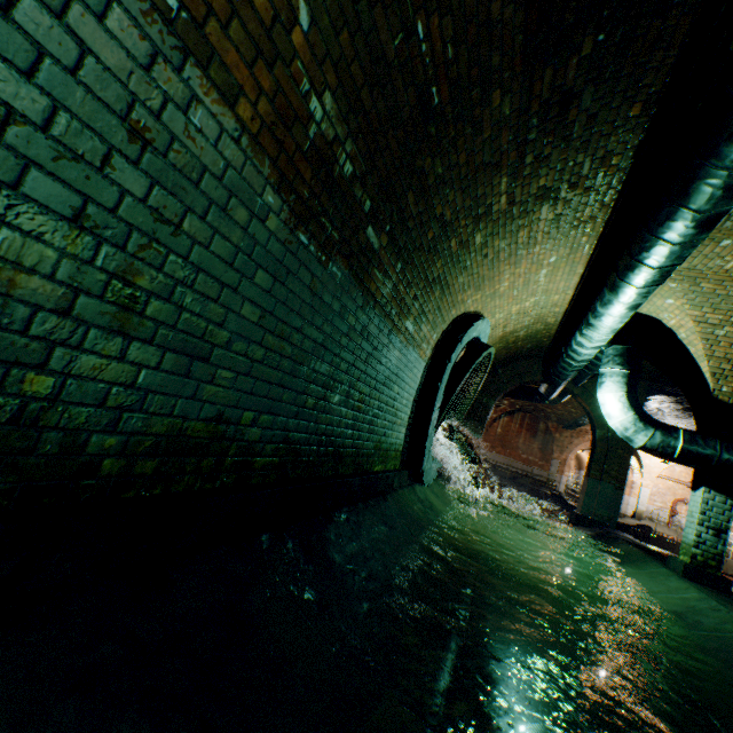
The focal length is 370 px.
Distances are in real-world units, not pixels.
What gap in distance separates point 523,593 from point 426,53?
5150 millimetres

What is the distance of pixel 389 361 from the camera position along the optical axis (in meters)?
4.09

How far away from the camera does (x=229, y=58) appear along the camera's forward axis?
1432 mm

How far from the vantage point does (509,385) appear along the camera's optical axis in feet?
40.0

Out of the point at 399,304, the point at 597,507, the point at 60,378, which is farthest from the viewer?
the point at 597,507

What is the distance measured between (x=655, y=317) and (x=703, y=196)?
449 centimetres

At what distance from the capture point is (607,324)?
574cm

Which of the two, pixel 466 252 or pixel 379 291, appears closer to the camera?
pixel 379 291

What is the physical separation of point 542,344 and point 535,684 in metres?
9.23

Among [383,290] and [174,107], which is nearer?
[174,107]

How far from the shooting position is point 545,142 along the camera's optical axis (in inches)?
144

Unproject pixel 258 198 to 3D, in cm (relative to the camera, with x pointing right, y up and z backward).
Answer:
(-52, 81, -176)

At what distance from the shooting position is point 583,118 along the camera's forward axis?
11.4 ft

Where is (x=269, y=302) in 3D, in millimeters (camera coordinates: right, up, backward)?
(-539, 354, -2043)

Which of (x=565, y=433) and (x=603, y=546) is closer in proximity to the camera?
(x=603, y=546)

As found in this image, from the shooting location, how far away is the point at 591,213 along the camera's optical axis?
15.9 ft

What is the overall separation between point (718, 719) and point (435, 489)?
4.99 metres

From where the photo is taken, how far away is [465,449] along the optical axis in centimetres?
1205

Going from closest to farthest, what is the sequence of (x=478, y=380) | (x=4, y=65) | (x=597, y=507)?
(x=4, y=65), (x=478, y=380), (x=597, y=507)

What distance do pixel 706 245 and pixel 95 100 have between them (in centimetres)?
651

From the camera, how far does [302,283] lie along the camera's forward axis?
7.43 feet

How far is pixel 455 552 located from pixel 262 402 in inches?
134

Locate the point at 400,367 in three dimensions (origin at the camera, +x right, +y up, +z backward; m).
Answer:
(0.41, -0.01, -4.49)
